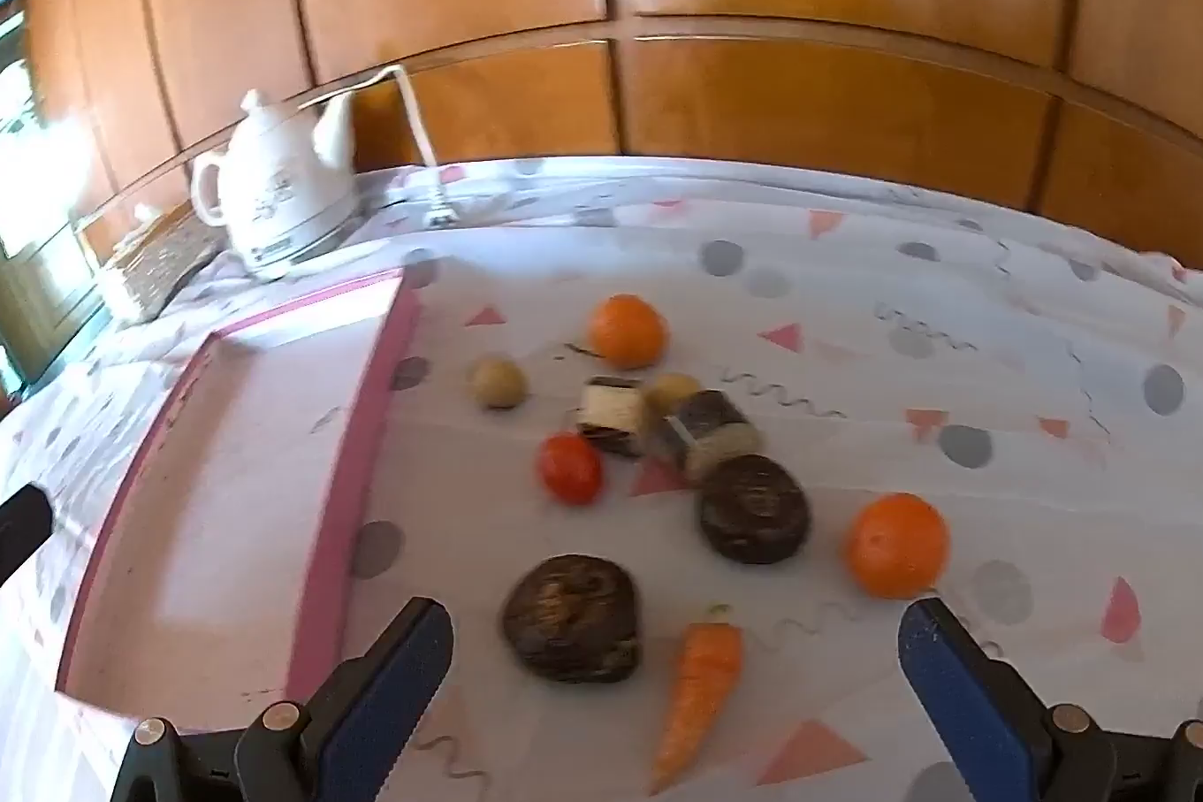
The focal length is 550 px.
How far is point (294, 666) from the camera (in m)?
0.137
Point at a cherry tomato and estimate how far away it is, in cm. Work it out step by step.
Pixel: (570, 466)
Edges: (544, 442), (597, 495)
Size in pixels = sqrt((597 - 544)**2 + (495 - 442)**2) = 75 px
Actual size ~ 3.1 cm
Distance = focal length * actual size / size in pixels = 550 * 3.1 / 75 = 22.7 cm
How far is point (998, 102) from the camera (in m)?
0.332
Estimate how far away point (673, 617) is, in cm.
19.0
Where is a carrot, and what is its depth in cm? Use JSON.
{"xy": [712, 650], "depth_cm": 16.5}
